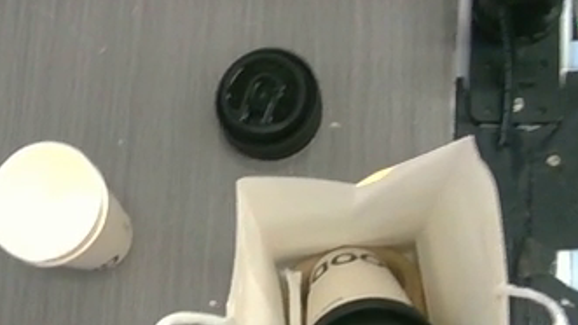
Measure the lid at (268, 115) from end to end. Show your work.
True size ~ 9.1 cm
Endpoints: (268, 49), (268, 159)
Apparent size = 159 - 49 = 110 px
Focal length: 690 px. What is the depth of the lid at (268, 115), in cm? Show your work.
Distance from the camera = focal length * true size / apparent size = 690 * 9.1 / 110 = 57.1 cm
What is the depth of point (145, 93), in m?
0.64
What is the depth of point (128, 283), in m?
0.61
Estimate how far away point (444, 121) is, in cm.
57.3
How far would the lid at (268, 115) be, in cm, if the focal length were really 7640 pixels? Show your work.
Distance from the camera = focal length * true size / apparent size = 7640 * 9.1 / 110 = 632.0 cm
